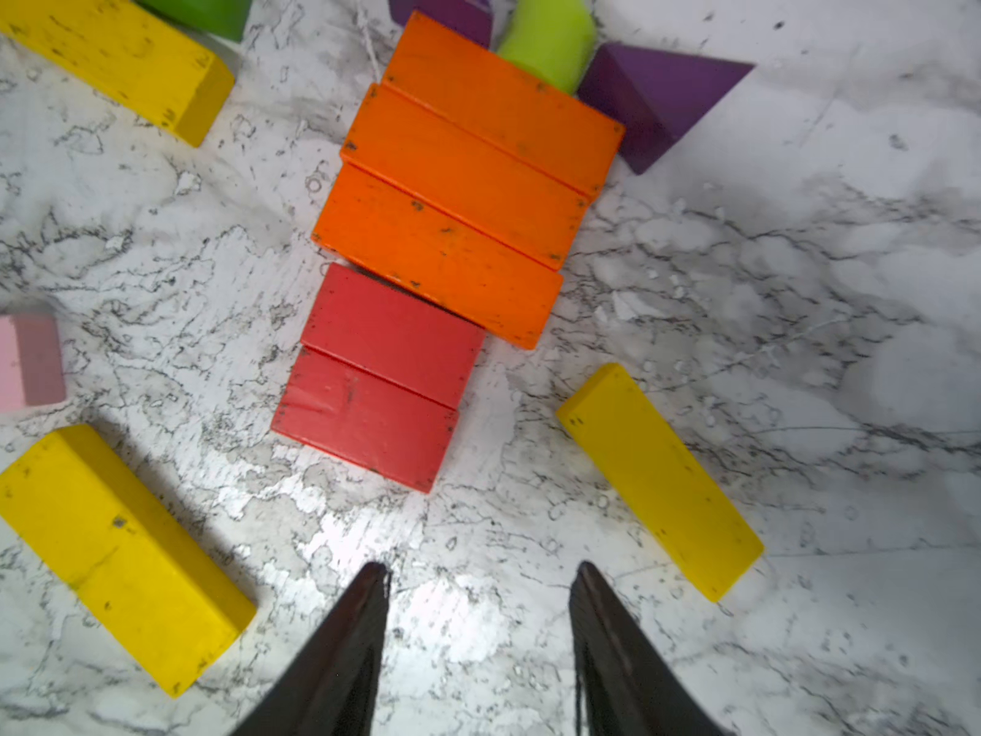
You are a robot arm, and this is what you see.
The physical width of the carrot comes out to 0.03 m.
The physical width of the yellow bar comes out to 0.03 m.
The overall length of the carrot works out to 0.09 m.
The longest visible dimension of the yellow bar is 0.09 m.
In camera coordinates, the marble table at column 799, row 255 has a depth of 0.18 m.
